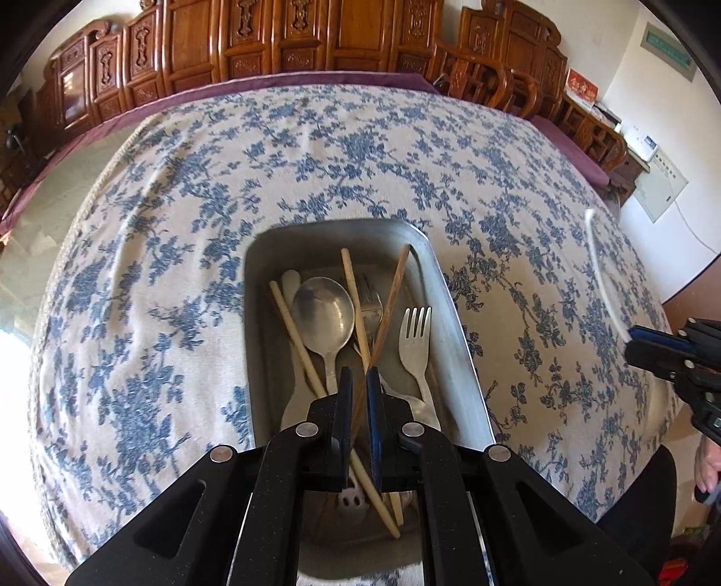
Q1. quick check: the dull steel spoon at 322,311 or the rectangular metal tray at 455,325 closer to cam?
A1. The rectangular metal tray is the nearer one.

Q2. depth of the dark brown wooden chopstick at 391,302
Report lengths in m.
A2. The camera is 0.194m from the dark brown wooden chopstick at 391,302.

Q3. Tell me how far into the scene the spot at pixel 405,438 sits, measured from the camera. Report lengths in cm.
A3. Maybe 7.6cm.

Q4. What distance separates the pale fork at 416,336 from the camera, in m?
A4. About 0.193m.

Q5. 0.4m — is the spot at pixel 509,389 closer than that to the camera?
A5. yep

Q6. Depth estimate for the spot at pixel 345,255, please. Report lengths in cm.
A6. That's 19.9cm.

